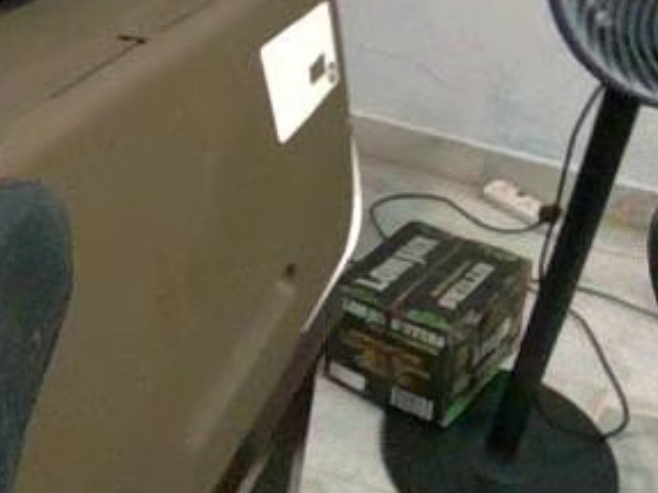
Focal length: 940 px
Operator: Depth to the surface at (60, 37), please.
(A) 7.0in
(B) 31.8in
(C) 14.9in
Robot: C
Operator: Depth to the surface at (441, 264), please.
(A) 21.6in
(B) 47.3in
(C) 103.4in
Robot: B
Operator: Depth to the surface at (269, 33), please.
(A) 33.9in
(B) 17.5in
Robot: B
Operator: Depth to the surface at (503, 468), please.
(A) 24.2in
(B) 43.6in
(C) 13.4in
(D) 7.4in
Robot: B
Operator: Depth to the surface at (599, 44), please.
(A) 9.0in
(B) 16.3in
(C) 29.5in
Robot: C
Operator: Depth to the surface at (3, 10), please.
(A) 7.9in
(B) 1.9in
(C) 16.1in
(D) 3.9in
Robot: C
